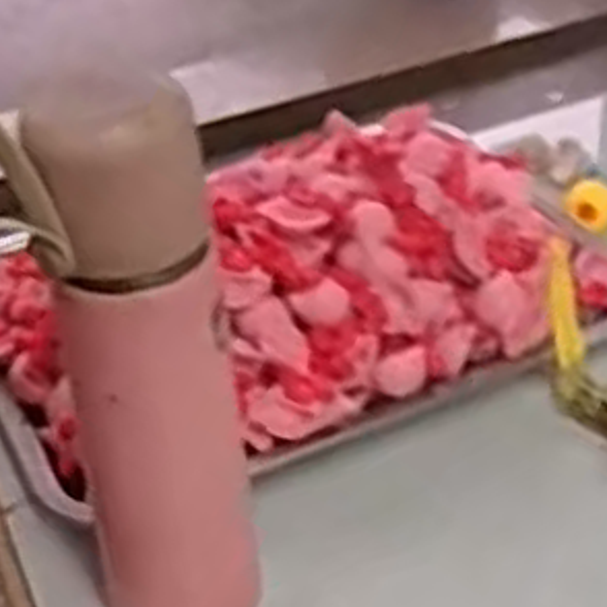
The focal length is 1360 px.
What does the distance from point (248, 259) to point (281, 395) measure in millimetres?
79

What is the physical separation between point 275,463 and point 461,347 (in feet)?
0.387

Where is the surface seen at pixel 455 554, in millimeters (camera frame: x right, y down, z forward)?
(70, 116, 629)

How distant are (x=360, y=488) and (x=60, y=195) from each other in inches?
9.90

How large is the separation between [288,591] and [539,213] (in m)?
0.292

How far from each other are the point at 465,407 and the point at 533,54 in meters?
1.910

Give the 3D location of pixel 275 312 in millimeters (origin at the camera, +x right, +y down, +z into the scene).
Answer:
(-14, 5, 709)

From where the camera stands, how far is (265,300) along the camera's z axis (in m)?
0.710

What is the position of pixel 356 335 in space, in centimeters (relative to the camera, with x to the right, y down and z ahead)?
(2.8, 1.6, 70.5)

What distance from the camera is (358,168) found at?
0.767 meters

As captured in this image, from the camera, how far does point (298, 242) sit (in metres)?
0.728

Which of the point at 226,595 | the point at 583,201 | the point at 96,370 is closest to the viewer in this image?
the point at 96,370

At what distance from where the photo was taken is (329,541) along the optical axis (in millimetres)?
634

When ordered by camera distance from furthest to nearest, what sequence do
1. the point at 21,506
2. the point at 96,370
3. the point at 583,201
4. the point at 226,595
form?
the point at 583,201 → the point at 21,506 → the point at 226,595 → the point at 96,370

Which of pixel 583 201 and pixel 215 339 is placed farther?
pixel 583 201

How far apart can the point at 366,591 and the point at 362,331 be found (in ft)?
0.487

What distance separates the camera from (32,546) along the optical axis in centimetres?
65.8

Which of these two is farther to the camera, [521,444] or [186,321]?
[521,444]

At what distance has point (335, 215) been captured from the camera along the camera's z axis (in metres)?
0.733

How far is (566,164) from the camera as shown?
0.873 m

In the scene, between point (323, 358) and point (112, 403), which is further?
point (323, 358)

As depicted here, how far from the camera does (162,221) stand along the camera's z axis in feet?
1.593

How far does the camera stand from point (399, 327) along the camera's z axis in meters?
0.716
